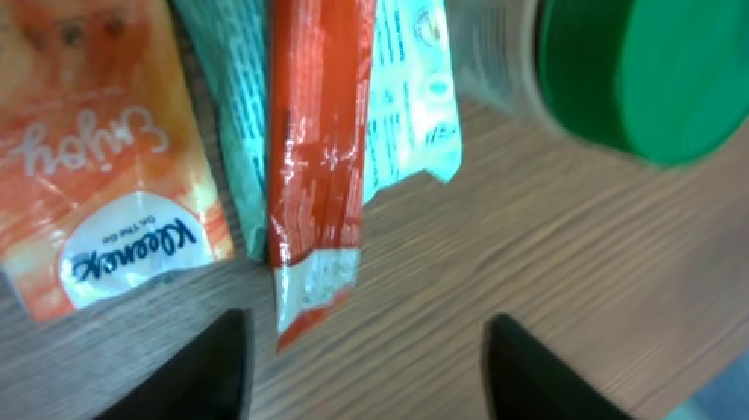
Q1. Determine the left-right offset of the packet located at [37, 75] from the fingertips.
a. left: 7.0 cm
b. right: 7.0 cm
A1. a

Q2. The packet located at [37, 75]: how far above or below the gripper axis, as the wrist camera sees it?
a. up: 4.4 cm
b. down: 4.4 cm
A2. a

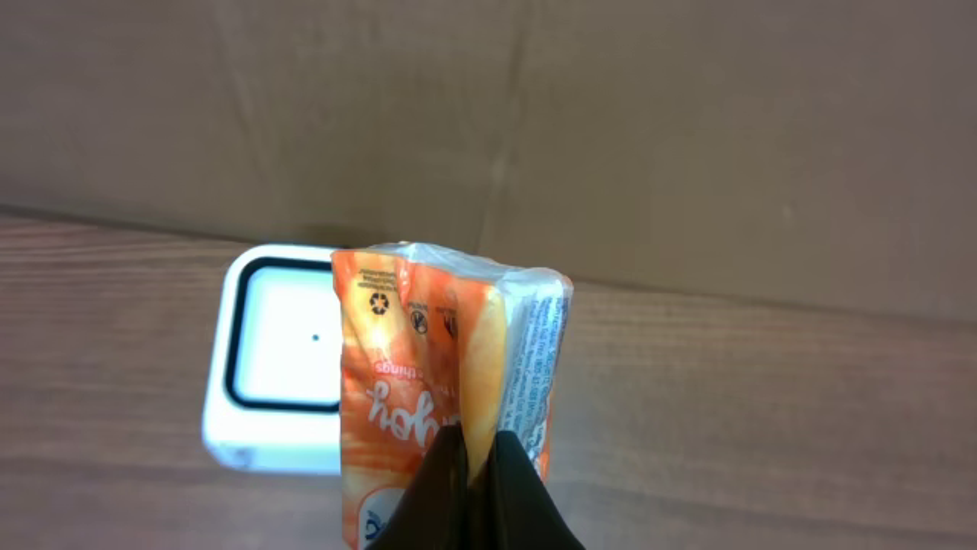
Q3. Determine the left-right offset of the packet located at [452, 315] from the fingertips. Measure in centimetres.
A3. Left: 0.6 cm

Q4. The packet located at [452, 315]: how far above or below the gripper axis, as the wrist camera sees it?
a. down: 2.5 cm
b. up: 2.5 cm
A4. b

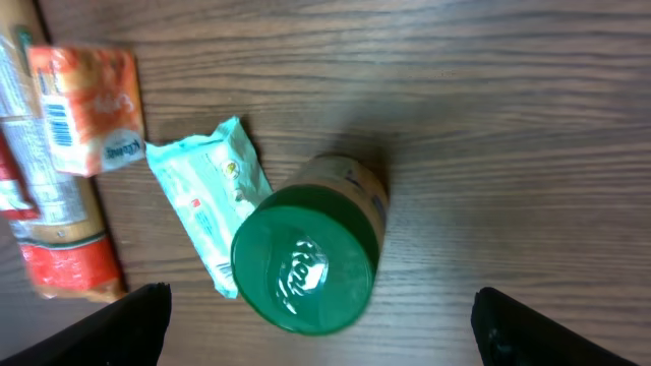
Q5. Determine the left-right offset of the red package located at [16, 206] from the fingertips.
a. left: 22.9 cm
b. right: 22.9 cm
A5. a

